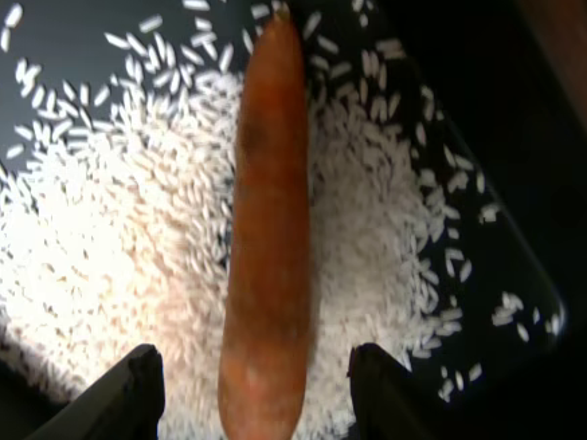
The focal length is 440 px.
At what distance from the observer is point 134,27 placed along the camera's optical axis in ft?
0.371

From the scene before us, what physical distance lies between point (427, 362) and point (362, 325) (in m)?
0.031

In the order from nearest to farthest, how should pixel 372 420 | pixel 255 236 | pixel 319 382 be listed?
pixel 372 420
pixel 255 236
pixel 319 382

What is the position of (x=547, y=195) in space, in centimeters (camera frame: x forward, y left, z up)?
(14.5, -8.0, 0.8)

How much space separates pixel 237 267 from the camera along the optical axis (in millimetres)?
121

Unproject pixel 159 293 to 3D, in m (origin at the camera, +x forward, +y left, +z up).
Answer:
(0.140, 0.044, -0.024)

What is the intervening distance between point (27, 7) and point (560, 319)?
0.644ft

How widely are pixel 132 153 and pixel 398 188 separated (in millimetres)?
81

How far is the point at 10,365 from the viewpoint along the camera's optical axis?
144 mm

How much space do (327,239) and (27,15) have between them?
0.106 m

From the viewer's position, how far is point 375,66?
0.125 meters

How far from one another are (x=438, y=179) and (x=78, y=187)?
0.360 ft

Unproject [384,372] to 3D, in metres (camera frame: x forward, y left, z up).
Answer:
(0.079, -0.016, -0.027)

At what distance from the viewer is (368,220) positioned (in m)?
0.140

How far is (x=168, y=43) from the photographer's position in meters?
0.115

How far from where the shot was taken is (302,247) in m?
0.118

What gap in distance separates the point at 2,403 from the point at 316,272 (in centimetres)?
11.8

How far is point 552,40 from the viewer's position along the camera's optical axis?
132mm

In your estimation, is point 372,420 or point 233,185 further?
point 233,185

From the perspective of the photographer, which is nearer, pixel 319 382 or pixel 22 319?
pixel 22 319

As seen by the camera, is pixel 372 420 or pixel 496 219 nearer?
pixel 372 420

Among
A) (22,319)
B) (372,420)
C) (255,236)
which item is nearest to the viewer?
(372,420)

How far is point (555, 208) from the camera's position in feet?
0.483
